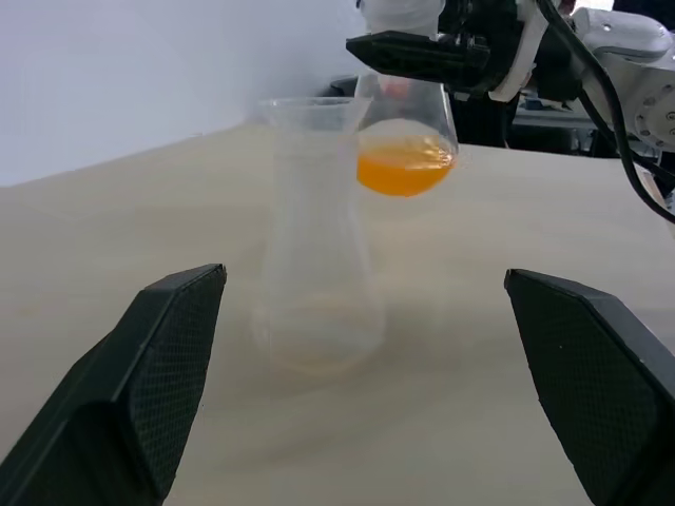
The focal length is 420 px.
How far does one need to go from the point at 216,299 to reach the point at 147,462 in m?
0.040

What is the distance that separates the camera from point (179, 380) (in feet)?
0.237

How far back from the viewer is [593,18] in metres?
0.250

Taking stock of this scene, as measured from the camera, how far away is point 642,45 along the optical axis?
246 mm

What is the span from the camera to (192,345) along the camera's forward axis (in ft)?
0.256

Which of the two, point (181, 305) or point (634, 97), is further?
point (634, 97)

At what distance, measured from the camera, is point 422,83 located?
25.6cm

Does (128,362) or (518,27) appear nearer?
(128,362)

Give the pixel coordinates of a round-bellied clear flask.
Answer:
[406,137]

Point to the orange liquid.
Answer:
(405,169)

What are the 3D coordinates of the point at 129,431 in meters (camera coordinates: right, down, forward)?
(-0.029, 0.025, 0.058)

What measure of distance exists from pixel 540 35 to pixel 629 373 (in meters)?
0.225

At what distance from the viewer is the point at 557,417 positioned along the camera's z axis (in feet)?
0.258

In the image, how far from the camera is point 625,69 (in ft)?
0.802

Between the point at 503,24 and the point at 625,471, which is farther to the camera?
the point at 503,24

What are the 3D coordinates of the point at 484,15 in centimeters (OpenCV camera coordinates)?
(8.1, -13.3, 22.7)

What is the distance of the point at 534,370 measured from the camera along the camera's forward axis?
0.088m

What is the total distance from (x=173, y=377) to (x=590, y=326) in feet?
0.232

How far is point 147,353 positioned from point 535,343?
0.076 m
